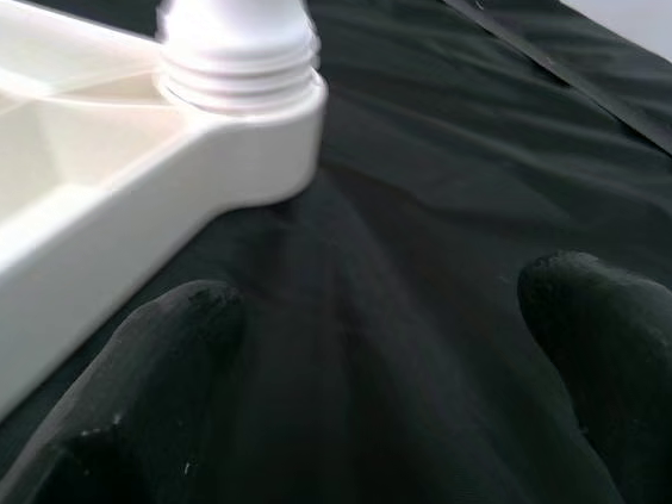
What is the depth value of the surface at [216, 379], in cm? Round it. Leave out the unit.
8
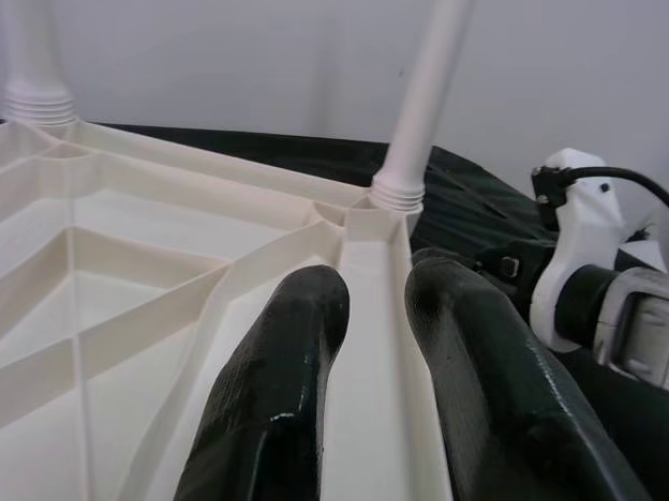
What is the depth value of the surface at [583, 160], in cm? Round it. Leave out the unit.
27
